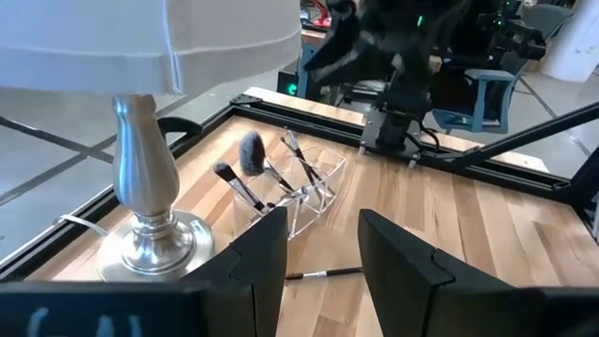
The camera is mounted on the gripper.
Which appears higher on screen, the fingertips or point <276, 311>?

In the photo, the fingertips appear higher than point <276, 311>.

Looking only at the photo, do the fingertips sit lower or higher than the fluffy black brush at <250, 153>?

The fingertips are lower in the photo.

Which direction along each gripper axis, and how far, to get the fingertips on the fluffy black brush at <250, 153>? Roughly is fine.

The fingertips will meet the fluffy black brush at <250, 153> after a gripper-frame move of 3 in to the left, 2 in down and 10 in forward.

